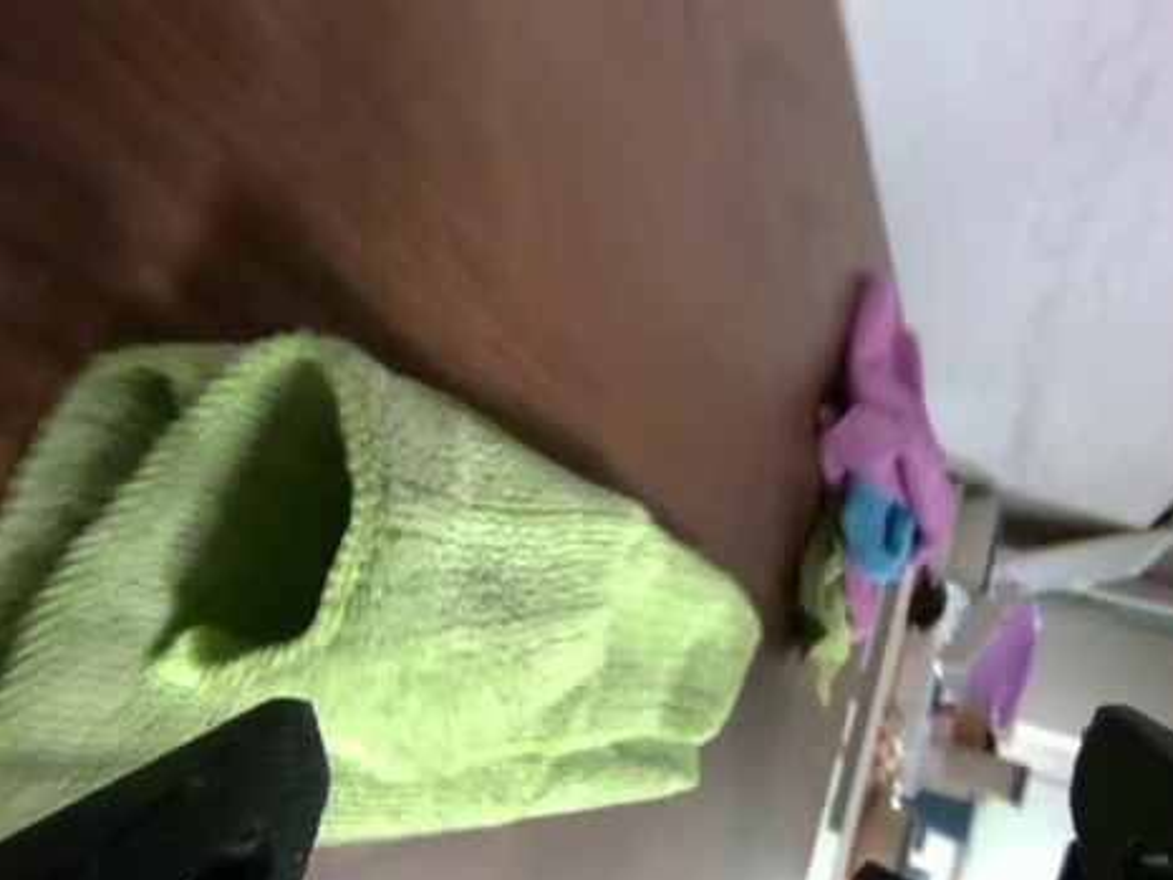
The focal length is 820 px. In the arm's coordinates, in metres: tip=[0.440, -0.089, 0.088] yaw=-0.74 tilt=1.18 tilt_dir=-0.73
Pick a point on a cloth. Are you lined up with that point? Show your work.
Cloth: pixel (283, 533)
Spot straight below the gripper: (132, 563)
Offset right in the image ≈ 0.027 m
Offset up in the image ≈ -0.008 m, after correcting for the viewing angle (in raw pixels, the point is above the landing spot)
Image right, in the arm's axes = (cos(yaw), sin(yaw)) = (cos(-0.74), sin(-0.74)) = (0.738, -0.674)
Image up, in the arm's axes = (-sin(yaw), cos(yaw)) = (0.674, 0.738)
Move = offset right * image right + offset up * image up = 0.027 * (0.738, -0.674) + (-0.008) * (0.674, 0.738) = (0.015, -0.024) m
New position = tip + move = (0.440, -0.089) + (0.015, -0.024) = (0.455, -0.113) m
Length of the move = sqrt(0.015^2 + (-0.024)^2) = 0.028 m
Lined up (within 0.02 m)? 0.028 >= 0.02, so no
